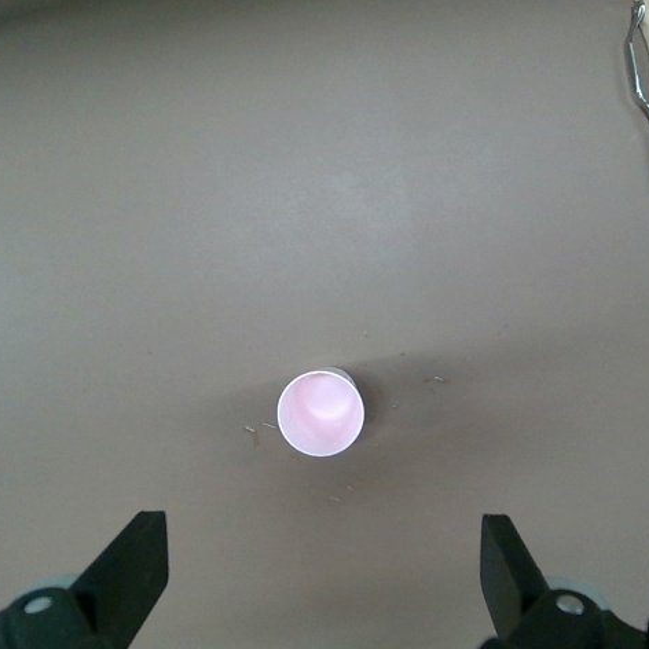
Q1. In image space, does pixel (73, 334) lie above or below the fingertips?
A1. Pixel (73, 334) appears above the fingertips in the photo.

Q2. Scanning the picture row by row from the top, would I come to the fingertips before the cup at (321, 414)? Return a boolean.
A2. False.

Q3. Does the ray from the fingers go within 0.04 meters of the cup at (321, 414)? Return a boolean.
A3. False

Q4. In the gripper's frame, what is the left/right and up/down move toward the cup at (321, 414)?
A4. It's 0.030 meters to the left and 0.060 meters down in the gripper's frame.

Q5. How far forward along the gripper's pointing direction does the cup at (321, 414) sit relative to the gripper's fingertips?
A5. Around 0.369 meters to go.

